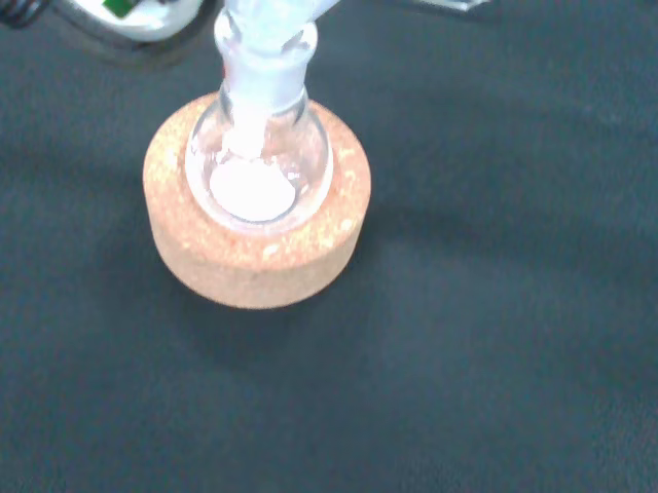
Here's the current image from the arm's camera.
**I wonder if pixel (x=582, y=351) is further away from the camera than the flask at pixel (x=258, y=154). (yes/no)**
Yes.

**Which is nearest the camera out of pixel (x=559, y=337) and pixel (x=630, y=101)? Answer in a sentence.**
Pixel (x=559, y=337) sits closer.

**If I'm looking through this camera, how far away is pixel (x=516, y=454)? Tell me briefly.**
Roughly 21.0 cm from the viewpoint.

**Where along the depth axis is pixel (x=146, y=439), counting from the camera? Tell me briefly.**
19.6 cm, roughly.

**How much distance separates the camera from pixel (x=315, y=193)? Tell me briefly.**
Around 21.4 cm.

**Pixel (x=505, y=479) — depth? Answer in a sentence.**
I'd say 20.5 cm.

